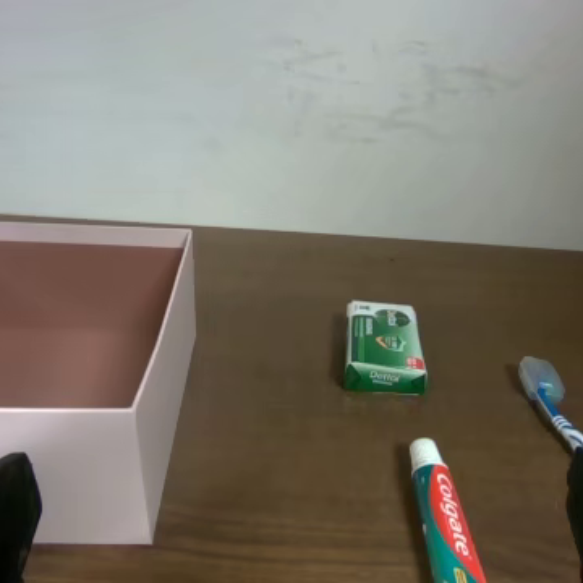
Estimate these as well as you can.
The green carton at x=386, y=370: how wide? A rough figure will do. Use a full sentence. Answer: A grasp on the green carton at x=386, y=370 requires a jaw opening of about 5 centimeters.
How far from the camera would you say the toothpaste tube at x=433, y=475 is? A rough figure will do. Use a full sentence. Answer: In camera coordinates, the toothpaste tube at x=433, y=475 has a depth of 29 centimeters.
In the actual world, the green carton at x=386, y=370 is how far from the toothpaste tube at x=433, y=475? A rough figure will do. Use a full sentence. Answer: As the crow flies, the green carton at x=386, y=370 to the toothpaste tube at x=433, y=475 is 9 centimeters.
